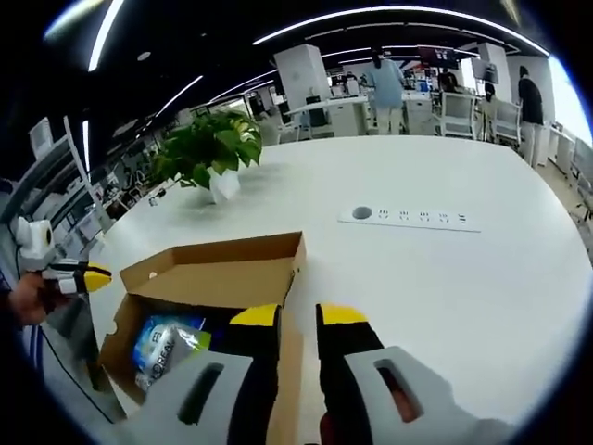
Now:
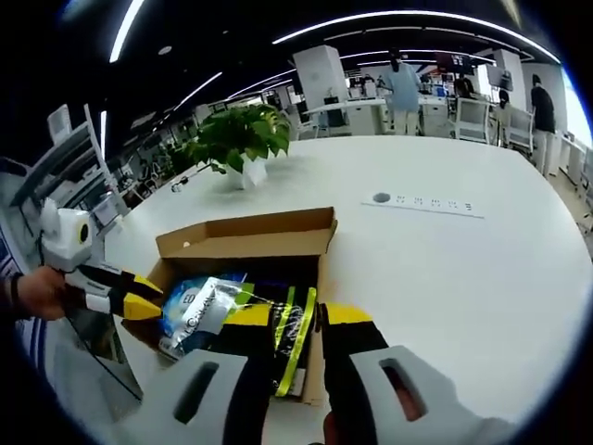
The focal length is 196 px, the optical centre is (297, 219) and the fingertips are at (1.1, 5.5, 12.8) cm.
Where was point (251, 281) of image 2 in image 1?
[208, 330]
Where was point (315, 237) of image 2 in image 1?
[280, 268]
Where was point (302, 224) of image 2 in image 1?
[268, 252]
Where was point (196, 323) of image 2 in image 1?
[161, 368]
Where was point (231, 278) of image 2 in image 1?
[190, 324]
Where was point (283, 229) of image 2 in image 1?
[250, 257]
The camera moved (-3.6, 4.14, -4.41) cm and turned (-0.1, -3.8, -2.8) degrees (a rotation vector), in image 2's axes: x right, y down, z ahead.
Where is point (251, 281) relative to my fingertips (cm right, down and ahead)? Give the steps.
Match in image 1: (208, 330)
Lens distortion: too large to triangulate
Estimated depth: about 23.1 cm
Right of the camera: about -5.7 cm
Down from the camera: about 7.8 cm
Offset = (right, down, depth) - fingertips = (-5.7, 7.8, 23.1) - (1.1, 5.5, 12.8) = (-6.8, 2.3, 10.3) cm
Would closing now pinch that exact spot? no
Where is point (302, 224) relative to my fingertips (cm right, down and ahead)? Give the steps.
Match in image 1: (268, 252)
Lens distortion: small
Without the rotation = (268, 252) rotated by (0.1, 3.8, 2.8) degrees = (280, 250)
Shift in y = 250 - 224 = 26 px
Pixels from centre = 250 - 219 = 31 px
Depth = (focal length * move down - pixels from centre * move ahead) / shift = (196 * 4.14 - 31 * (-4.41)) / 26 = (811.44 - (-136.71)) / 26 = 948.15 / 26 = 36.5 cm
Right of the camera: about 1.0 cm
Down from the camera: about 1.1 cm
Offset = (right, down, depth) - fingertips = (1.0, 1.1, 36.5) - (1.1, 5.5, 12.8) = (-0.1, -4.4, 23.7) cm
Would closing now pinch that exact spot? no
